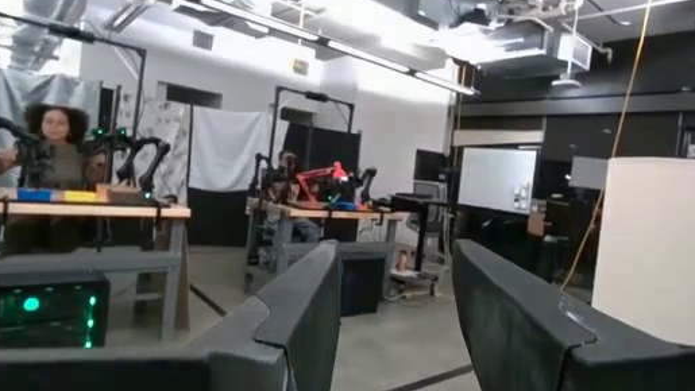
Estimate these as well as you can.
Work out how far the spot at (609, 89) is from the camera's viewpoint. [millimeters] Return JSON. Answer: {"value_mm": 4247}
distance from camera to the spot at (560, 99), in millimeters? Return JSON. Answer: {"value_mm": 4471}
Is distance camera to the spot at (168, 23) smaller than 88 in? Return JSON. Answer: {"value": false}
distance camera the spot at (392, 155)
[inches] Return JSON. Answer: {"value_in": 181.2}
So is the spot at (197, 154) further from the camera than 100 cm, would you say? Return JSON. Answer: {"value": true}
